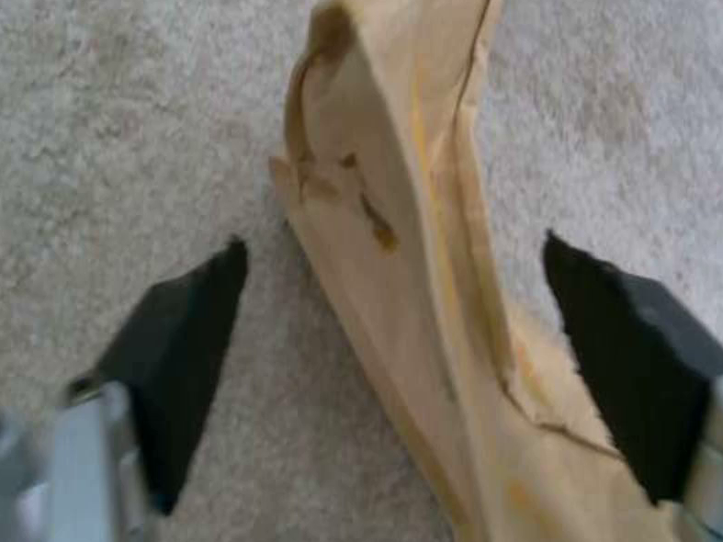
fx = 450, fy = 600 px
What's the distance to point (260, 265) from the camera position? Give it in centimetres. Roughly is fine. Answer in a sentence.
That's 15 centimeters.
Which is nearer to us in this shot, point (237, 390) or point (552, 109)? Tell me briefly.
Point (237, 390), I think.
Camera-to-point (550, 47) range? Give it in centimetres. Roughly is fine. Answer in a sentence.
It's roughly 25 centimeters from the lens.
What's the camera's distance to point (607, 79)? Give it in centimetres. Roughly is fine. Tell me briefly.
27 centimeters.
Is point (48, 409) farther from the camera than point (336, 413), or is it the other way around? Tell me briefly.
Looks like point (336, 413).
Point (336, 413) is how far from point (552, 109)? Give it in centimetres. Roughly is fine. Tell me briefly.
18 centimeters or so.
